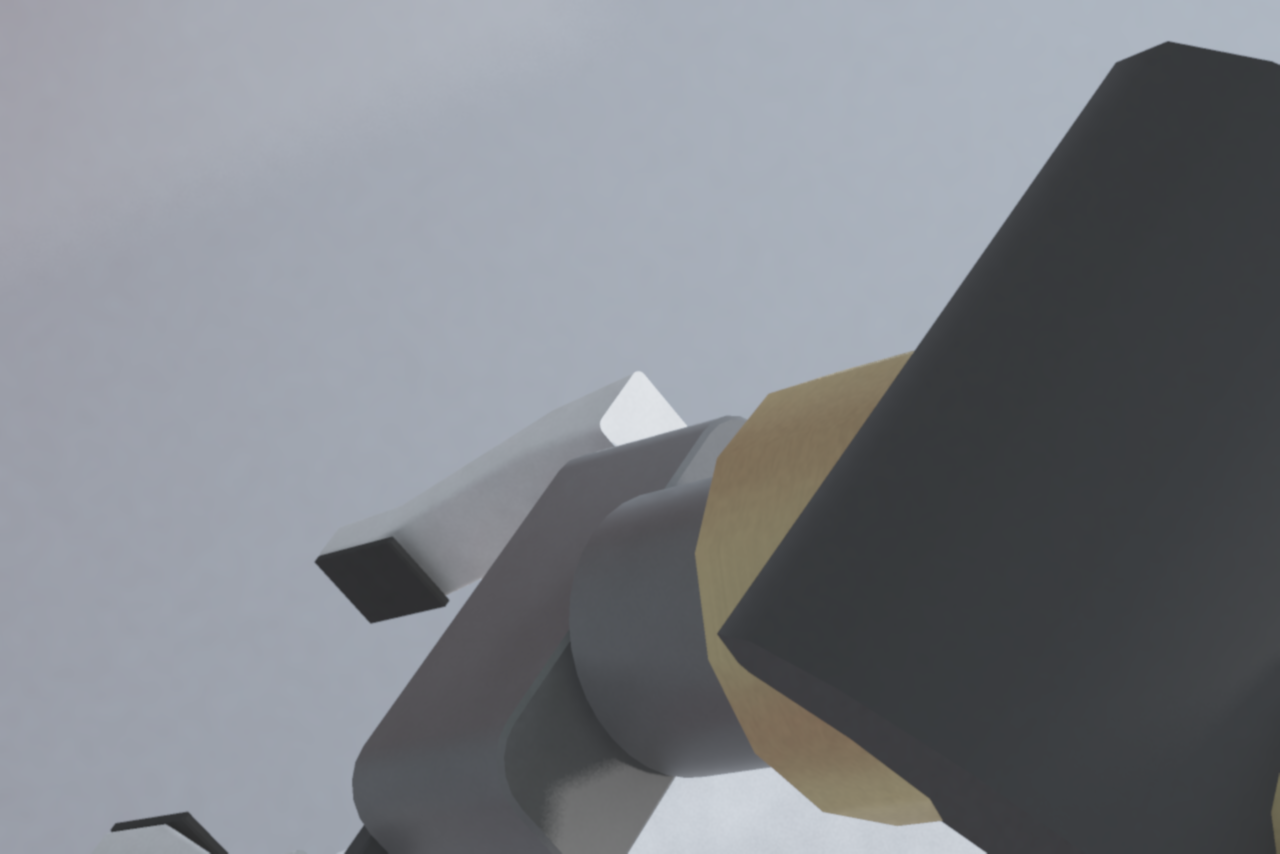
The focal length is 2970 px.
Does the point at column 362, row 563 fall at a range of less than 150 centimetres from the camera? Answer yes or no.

Yes.

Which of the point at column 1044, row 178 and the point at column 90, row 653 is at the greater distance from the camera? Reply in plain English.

The point at column 90, row 653 lies farther out.

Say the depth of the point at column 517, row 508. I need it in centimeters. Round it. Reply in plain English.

63 centimetres or so.

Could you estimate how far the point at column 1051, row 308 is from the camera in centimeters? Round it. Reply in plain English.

It's about 42 centimetres away.

